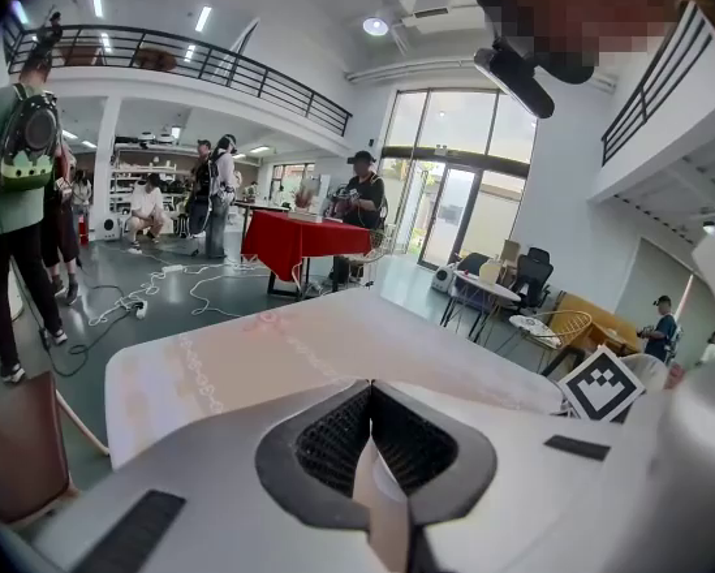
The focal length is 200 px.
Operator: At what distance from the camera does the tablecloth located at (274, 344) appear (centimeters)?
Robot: 32cm
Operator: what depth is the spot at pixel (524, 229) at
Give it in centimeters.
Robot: 280cm
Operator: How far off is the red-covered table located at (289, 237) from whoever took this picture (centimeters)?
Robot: 117cm
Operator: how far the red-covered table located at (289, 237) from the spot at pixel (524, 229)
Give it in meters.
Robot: 3.84m
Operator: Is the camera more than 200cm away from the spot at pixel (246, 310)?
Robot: no
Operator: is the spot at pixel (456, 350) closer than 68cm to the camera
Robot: yes
